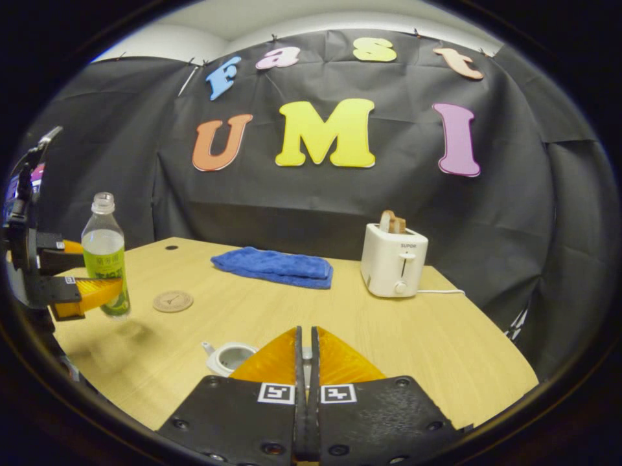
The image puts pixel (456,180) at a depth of 51.6 centimeters.
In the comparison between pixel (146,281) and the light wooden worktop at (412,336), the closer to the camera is the light wooden worktop at (412,336).
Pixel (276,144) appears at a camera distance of 69.0 centimeters.
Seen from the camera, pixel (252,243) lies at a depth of 77.6 centimeters.
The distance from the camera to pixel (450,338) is 26.3 centimeters.
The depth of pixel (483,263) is 52.8 centimeters.
